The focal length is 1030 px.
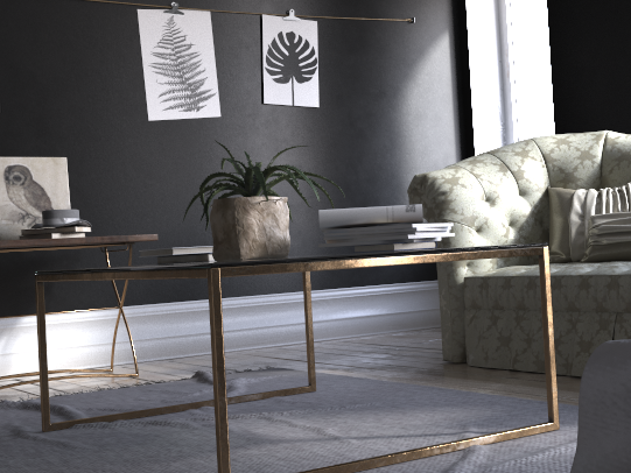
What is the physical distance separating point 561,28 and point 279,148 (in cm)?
197

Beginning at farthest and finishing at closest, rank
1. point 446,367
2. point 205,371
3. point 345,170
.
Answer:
point 345,170 → point 205,371 → point 446,367

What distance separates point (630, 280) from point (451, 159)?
11.3 ft

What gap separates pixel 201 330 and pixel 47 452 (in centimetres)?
298

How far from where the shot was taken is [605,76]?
244 inches

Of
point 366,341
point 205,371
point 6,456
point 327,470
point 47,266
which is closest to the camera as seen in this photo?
point 327,470

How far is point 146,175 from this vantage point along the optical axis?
617 cm

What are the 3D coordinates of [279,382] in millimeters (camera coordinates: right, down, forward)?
(-157, 649, 4640)

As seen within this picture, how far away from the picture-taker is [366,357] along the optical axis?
554 cm

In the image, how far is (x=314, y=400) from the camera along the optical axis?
4.02m

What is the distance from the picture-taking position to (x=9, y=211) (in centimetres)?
547

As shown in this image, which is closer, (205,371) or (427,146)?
(205,371)

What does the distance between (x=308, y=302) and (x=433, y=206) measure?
1059 mm

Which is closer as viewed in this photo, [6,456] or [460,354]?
[6,456]

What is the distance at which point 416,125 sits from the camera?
7.18 m

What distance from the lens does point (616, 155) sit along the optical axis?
519 cm

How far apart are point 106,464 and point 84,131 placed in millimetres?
3284

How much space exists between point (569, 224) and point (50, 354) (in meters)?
2.90

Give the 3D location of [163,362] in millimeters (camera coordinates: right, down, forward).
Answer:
(-848, 713, 5968)

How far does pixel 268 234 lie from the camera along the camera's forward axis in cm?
324

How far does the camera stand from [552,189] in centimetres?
519

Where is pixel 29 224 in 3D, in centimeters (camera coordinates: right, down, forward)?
(-146, -6, 551)

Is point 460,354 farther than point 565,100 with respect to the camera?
No
